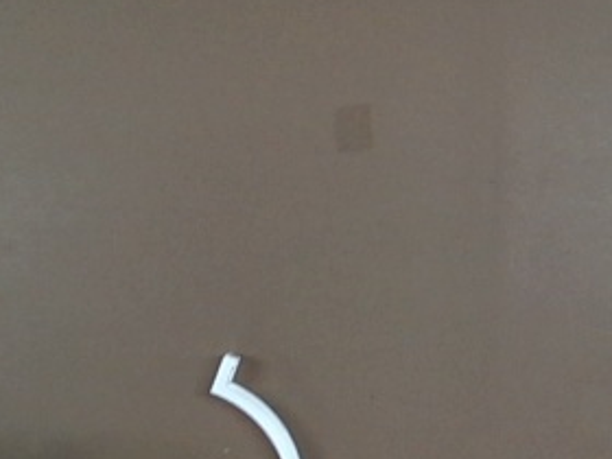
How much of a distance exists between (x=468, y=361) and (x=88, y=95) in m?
0.30

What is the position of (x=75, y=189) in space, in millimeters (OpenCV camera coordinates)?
(-146, -25, 558)

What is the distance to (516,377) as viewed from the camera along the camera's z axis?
536 mm

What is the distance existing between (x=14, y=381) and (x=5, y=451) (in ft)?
0.15

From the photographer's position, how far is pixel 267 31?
1.835 ft

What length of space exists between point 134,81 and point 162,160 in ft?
0.18

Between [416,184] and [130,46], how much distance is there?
0.667ft

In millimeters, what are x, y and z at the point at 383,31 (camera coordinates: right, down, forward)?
(51, -127, 556)

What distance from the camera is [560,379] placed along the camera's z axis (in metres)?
0.53

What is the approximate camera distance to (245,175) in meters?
0.55

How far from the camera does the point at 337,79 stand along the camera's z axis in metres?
0.56

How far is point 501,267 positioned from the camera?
54.1 cm

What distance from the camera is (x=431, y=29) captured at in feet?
1.82

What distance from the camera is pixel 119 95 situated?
56.1 centimetres

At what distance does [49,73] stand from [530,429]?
15.16 inches

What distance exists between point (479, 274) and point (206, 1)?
0.814ft

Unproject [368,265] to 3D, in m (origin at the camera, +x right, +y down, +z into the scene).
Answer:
(0.041, 0.024, 0.546)

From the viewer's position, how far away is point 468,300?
0.54m
